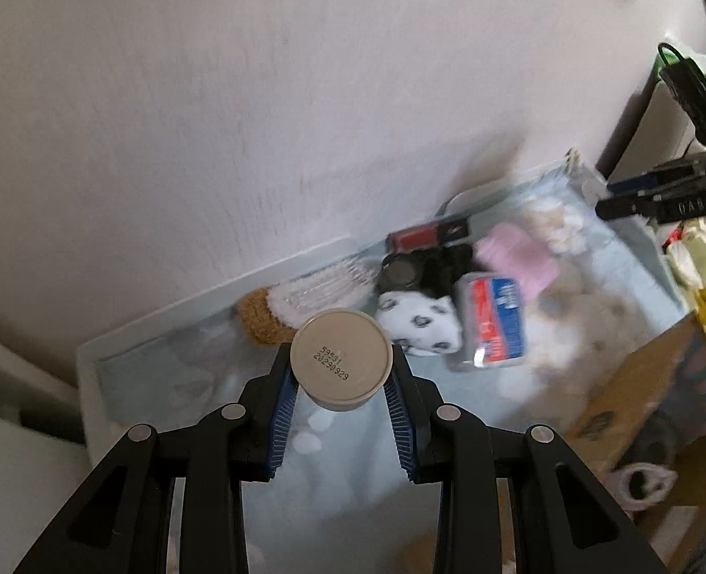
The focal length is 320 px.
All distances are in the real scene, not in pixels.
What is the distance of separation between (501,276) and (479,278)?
0.85 inches

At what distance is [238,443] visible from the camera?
0.07 metres

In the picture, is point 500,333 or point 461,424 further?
point 500,333

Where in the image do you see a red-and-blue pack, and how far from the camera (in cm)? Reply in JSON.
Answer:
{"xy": [494, 321], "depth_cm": 23.5}

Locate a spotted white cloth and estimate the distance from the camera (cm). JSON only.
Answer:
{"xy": [419, 323], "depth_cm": 22.8}

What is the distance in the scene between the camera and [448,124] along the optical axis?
199mm

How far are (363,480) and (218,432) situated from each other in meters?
0.16

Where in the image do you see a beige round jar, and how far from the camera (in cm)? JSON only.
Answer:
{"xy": [340, 355], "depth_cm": 10.0}

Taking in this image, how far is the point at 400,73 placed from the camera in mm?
147

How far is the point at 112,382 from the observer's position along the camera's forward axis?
0.608 ft

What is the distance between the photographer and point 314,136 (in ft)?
0.51

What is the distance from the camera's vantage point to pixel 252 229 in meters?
0.18

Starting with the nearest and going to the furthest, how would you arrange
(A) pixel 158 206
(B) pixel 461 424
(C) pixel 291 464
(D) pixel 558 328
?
(B) pixel 461 424 < (A) pixel 158 206 < (C) pixel 291 464 < (D) pixel 558 328

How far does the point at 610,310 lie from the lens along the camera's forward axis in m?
0.28

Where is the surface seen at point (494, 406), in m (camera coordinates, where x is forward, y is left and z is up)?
(0.229, -0.117, -0.097)

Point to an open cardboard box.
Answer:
(630, 387)

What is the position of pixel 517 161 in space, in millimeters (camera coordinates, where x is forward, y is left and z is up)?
(298, -182, 139)

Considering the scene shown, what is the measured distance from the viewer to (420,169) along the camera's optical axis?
0.22 metres

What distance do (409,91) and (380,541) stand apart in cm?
29.3

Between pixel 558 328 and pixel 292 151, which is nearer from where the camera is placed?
pixel 292 151

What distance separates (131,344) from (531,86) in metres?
0.40

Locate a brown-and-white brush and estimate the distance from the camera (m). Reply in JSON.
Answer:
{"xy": [290, 303], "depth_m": 0.229}

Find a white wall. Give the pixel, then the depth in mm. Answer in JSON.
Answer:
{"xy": [238, 111], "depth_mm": 120}
